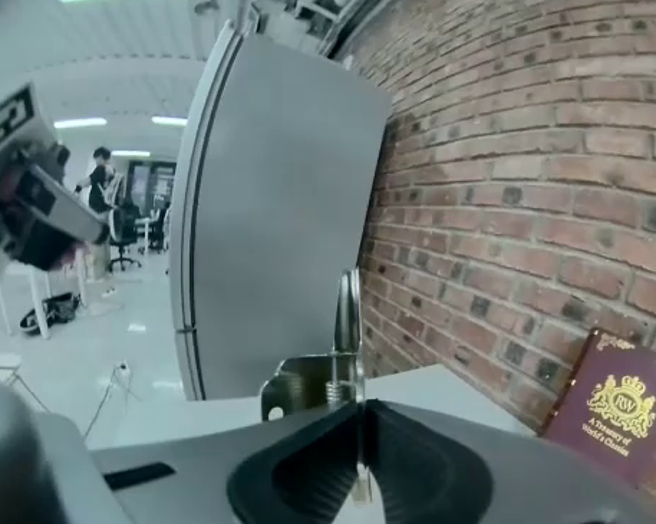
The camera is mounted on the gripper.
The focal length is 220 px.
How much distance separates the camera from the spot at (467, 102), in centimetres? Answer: That's 43.5 cm.
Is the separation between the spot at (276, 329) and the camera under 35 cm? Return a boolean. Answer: false
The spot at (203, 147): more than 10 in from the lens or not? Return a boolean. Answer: true
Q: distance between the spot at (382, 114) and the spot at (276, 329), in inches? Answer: Just about 30.5 in.
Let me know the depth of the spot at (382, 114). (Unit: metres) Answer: Maybe 0.644 m.
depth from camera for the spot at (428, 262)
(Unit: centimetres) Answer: I'd say 52.1 cm.
